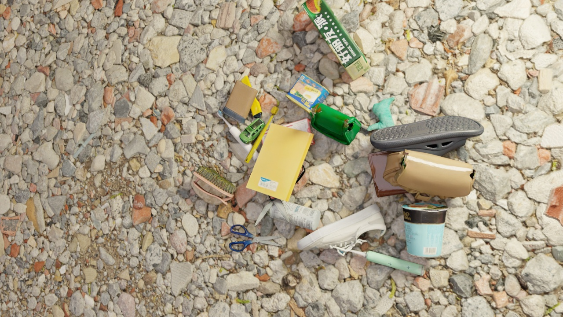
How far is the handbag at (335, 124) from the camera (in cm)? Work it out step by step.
Opposite edges: (310, 113), (357, 133)
Actual span across the line of sight ≈ 14.0 cm
Apparent span = √((357 − 310)² + (133 − 113)²) = 51 px
Focal length ≈ 400 px
Distance from the camera = focal length × actual span ÷ apparent span = 400 × 14.0 ÷ 51 = 109.8 cm
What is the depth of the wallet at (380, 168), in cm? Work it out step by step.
Opposite edges: (382, 151), (392, 195)
Actual span across the line of sight ≈ 12.0 cm
Apparent span = √((392 − 382)² + (195 − 151)²) = 45 px
Distance from the camera = focal length × actual span ÷ apparent span = 400 × 12.0 ÷ 45 = 106.7 cm
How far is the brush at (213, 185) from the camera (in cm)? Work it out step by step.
Opposite edges: (193, 172), (230, 199)
Actual span across the line of sight ≈ 14.2 cm
Apparent span = √((230 − 193)² + (199 − 172)²) = 46 px
Distance from the camera = focal length × actual span ÷ apparent span = 400 × 14.2 ÷ 46 = 123.5 cm
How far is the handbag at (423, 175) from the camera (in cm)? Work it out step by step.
Opposite edges: (385, 168), (473, 186)
Actual span across the line of sight ≈ 21.4 cm
Apparent span = √((473 − 385)² + (186 − 168)²) = 90 px
Distance from the camera = focal length × actual span ÷ apparent span = 400 × 21.4 ÷ 90 = 95.1 cm
